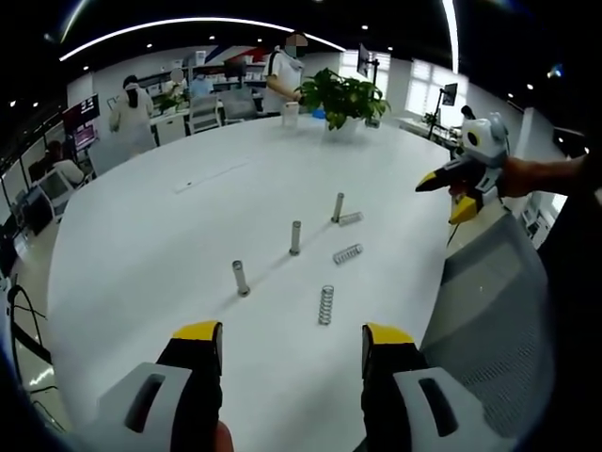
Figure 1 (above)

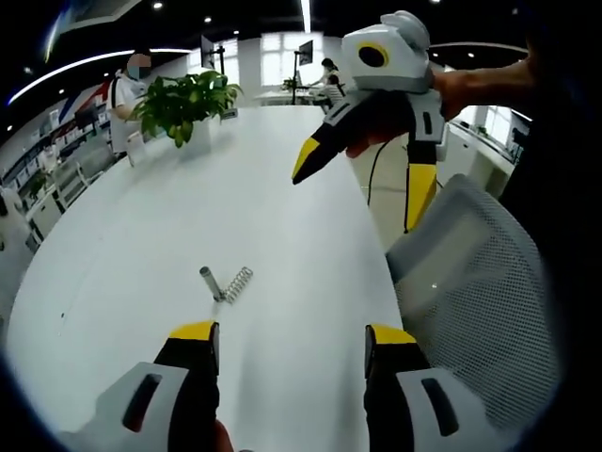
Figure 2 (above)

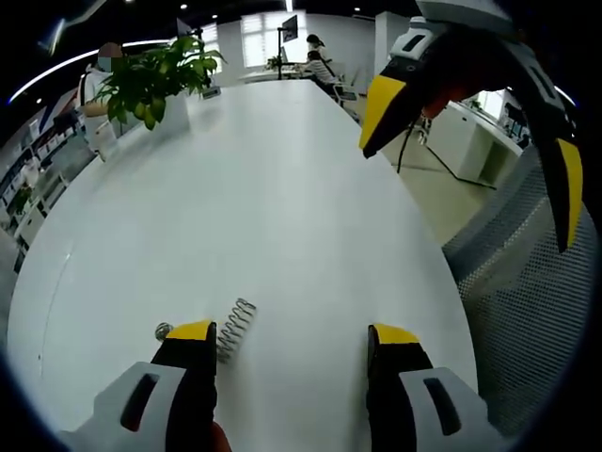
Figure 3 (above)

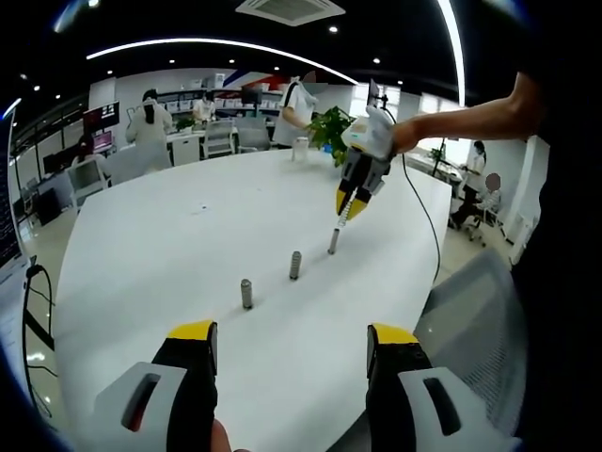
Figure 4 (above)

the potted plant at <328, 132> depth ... 759 mm
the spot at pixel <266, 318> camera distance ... 274 mm
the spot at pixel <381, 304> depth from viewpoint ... 310 mm
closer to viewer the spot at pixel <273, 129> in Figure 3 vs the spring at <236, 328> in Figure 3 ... The spring at <236, 328> in Figure 3
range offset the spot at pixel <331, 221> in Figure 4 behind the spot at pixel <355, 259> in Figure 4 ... 126 mm
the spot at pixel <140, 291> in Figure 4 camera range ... 266 mm
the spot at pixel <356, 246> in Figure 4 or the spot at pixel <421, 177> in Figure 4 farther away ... The spot at pixel <421, 177> in Figure 4
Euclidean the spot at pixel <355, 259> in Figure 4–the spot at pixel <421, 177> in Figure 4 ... 1375 mm
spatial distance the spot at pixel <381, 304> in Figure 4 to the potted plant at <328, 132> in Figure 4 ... 714 mm
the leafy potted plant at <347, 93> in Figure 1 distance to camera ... 606 mm
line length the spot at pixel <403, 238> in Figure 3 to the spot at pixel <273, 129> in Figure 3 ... 346 mm
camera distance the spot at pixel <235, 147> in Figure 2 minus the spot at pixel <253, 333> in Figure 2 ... 431 mm
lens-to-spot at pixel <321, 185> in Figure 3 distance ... 241 mm
